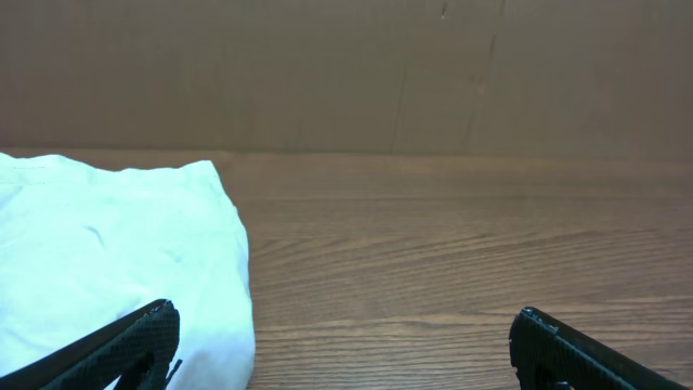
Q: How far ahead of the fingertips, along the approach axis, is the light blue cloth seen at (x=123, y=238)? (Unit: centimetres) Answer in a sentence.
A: In the pointing direction, the distance still to close between the jaws and the light blue cloth seen at (x=123, y=238) is 14.8cm.
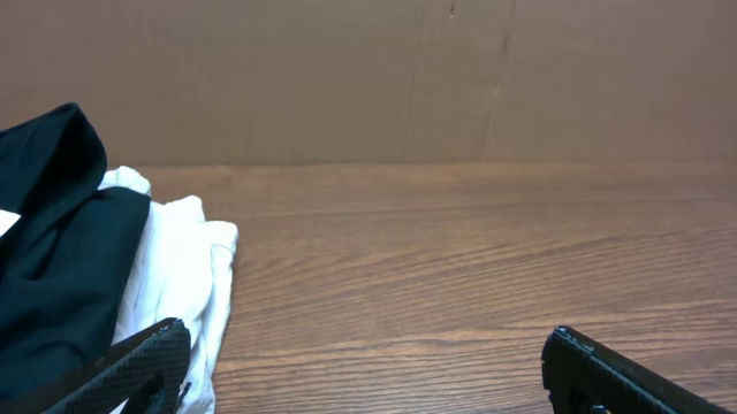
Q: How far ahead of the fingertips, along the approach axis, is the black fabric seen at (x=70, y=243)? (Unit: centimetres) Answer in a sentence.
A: In the pointing direction, the distance still to close between the jaws and the black fabric seen at (x=70, y=243) is 11.2cm.
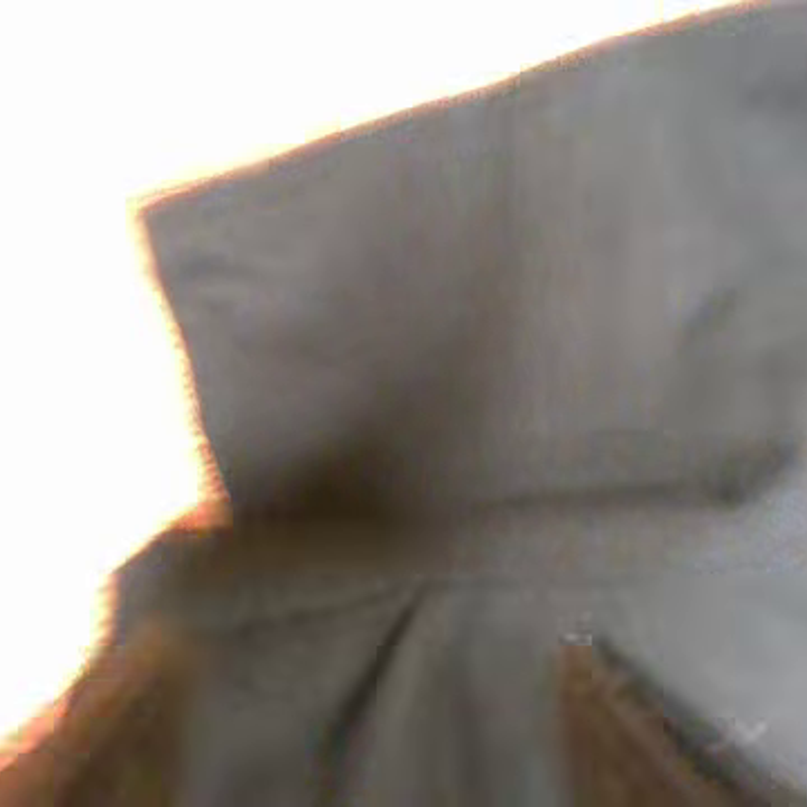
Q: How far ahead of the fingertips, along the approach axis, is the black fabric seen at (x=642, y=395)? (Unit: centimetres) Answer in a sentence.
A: In the pointing direction, the distance still to close between the jaws and the black fabric seen at (x=642, y=395) is 6.9cm.
